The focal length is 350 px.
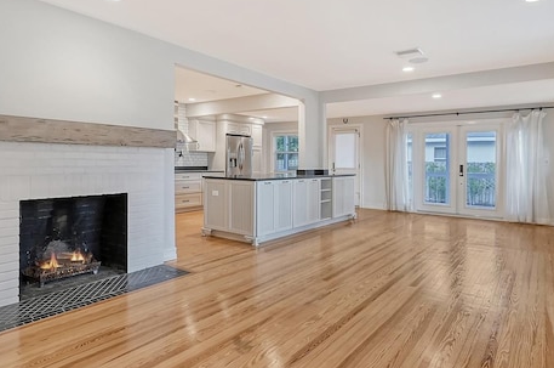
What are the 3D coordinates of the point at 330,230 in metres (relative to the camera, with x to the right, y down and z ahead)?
(0.94, 0.80, 6.37)

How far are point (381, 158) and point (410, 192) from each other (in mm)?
1098

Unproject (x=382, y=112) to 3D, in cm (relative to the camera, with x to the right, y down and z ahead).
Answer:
(253, -173, 849)

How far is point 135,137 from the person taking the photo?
364 cm

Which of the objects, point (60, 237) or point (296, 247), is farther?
point (296, 247)

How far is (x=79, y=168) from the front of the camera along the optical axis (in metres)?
3.29

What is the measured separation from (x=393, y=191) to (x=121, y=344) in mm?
7495

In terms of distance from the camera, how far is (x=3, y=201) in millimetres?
2788

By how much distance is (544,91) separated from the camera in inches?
230

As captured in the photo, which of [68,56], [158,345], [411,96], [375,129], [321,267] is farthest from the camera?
[375,129]

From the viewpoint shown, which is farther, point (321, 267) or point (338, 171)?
point (338, 171)

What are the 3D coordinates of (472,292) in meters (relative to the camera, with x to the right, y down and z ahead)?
(1.80, 0.99, 3.39)

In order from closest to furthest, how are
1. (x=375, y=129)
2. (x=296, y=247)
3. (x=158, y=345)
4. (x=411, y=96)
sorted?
(x=158, y=345) < (x=296, y=247) < (x=411, y=96) < (x=375, y=129)

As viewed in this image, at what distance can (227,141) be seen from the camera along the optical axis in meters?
9.20

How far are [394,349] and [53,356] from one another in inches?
82.3

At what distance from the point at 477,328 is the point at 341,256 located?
199 cm

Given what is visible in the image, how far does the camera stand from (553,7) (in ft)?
10.2

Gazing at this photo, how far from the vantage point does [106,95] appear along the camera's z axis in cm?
348

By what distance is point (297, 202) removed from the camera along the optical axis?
5938 millimetres

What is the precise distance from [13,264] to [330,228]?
188 inches

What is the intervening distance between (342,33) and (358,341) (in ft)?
9.81

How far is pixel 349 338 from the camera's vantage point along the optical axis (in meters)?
2.46

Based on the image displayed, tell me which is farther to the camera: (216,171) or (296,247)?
(216,171)
